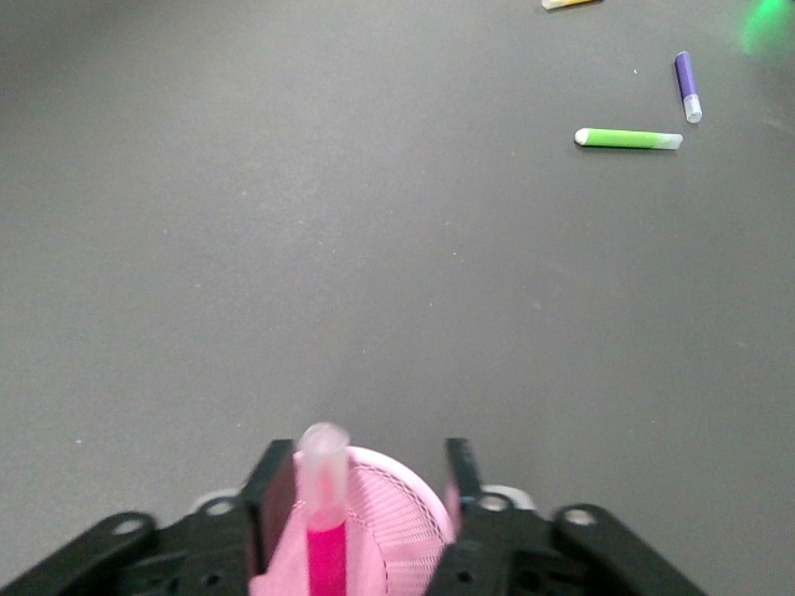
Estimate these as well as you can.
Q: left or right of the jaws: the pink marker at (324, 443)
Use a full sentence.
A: With respect to the fingers, the pink marker at (324, 443) is located on the left.
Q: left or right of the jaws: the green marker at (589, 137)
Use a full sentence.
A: With respect to the fingers, the green marker at (589, 137) is located on the right.
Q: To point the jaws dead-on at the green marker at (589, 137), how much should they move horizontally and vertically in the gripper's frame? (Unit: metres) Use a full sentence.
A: To line the gripper up with the green marker at (589, 137) in its own frame, it should move 0.192 metres to the right and 0.196 metres up.
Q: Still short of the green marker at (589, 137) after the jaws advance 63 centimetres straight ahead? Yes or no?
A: No
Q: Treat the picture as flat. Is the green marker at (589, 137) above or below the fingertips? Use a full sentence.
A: The green marker at (589, 137) appears above the fingertips in the picture.
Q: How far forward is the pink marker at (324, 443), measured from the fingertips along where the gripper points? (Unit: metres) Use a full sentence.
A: The axial distance from the jaws to the pink marker at (324, 443) is 0.010 metres.
